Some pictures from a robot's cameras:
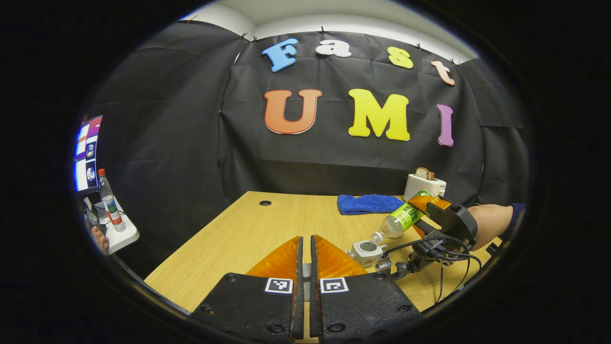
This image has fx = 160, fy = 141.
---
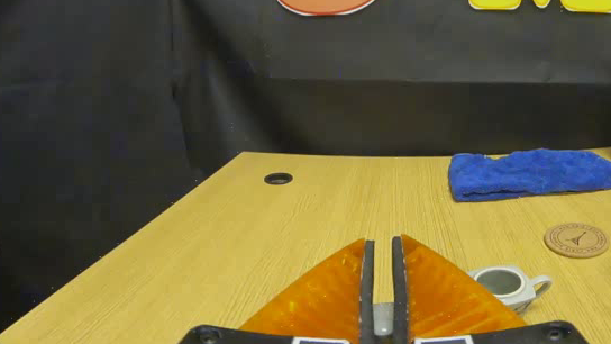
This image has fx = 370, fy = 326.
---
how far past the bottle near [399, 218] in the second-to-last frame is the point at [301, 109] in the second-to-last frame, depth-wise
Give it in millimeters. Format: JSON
{"estimate_mm": 481}
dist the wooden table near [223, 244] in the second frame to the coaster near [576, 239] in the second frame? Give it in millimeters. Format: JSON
{"estimate_mm": 451}
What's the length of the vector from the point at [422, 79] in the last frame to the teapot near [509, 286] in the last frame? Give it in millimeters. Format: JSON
{"estimate_mm": 520}
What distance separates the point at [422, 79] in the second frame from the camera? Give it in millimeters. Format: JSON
{"estimate_mm": 663}
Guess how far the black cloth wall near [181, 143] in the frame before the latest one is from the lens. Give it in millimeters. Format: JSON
{"estimate_mm": 528}
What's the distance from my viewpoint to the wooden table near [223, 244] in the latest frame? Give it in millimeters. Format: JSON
{"estimate_mm": 457}
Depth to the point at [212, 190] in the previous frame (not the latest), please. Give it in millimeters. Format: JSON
{"estimate_mm": 719}
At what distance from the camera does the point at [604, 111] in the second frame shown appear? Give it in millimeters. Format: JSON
{"estimate_mm": 563}
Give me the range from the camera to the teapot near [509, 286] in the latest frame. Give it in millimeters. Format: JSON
{"estimate_mm": 266}
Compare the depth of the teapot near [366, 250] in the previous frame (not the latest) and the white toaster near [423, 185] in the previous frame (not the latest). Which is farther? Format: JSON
{"estimate": "white toaster"}
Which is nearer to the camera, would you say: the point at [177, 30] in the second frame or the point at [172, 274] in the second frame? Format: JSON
{"estimate": "point at [172, 274] in the second frame"}
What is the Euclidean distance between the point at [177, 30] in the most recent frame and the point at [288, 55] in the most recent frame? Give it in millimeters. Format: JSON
{"estimate_mm": 309}
